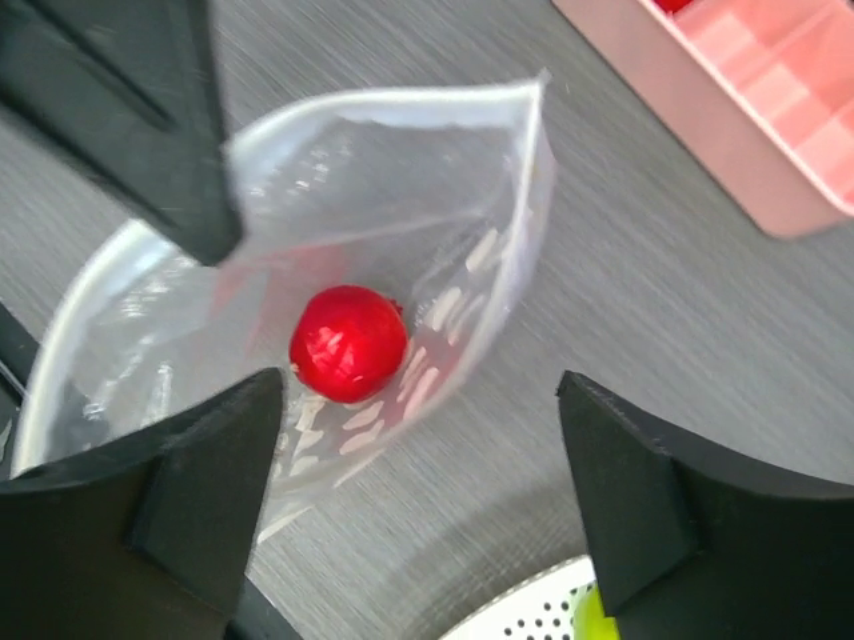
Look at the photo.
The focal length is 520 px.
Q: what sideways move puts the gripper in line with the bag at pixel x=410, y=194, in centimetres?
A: left by 1.2 centimetres
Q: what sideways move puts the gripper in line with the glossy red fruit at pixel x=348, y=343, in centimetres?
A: left by 4.3 centimetres
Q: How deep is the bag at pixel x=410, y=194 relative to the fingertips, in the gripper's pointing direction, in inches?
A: 9.4 inches
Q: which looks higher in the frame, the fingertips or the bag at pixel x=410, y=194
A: the bag at pixel x=410, y=194
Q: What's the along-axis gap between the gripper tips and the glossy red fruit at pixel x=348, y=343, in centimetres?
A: 9.7 centimetres
